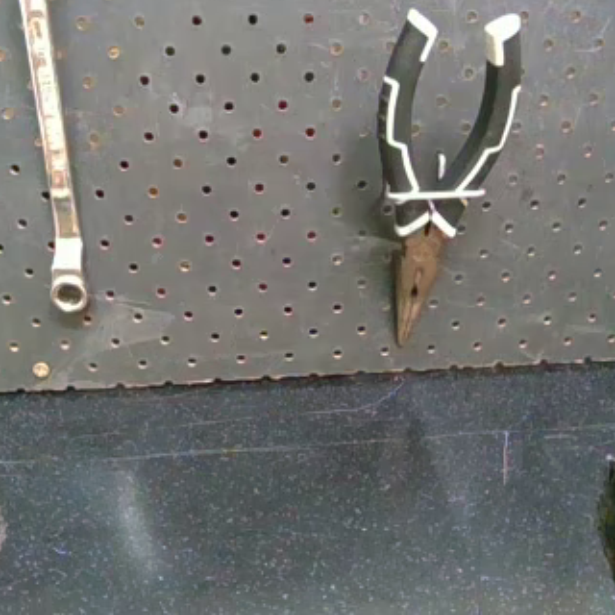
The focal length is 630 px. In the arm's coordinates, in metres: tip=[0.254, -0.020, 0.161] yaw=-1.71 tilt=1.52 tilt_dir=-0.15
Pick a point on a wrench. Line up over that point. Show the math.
Wrench: pixel (49, 116)
Spot straight below the gripper: below the picture
Gap right in the picture: about -0.120 m
Gap up in the picture: about 0.208 m
Picture right, in the arm's axes = (cos(yaw), sin(yaw)) = (cos(-1.71), sin(-1.71)) = (-0.139, -0.990)
Picture up, in the arm's axes = (-sin(yaw), cos(yaw)) = (0.990, -0.139)
Move = gap right * picture right + gap up * picture up = -0.120 * (-0.139, -0.990) + 0.208 * (0.990, -0.139) = (0.223, 0.090) m
Goal = tip + move = (0.254, -0.020) + (0.223, 0.090) = (0.477, 0.070) m
Distance to move = sqrt(0.223^2 + 0.090^2) = 0.240 m
Lined up before the move (within 0.02 m)? 0.240 >= 0.02, so no
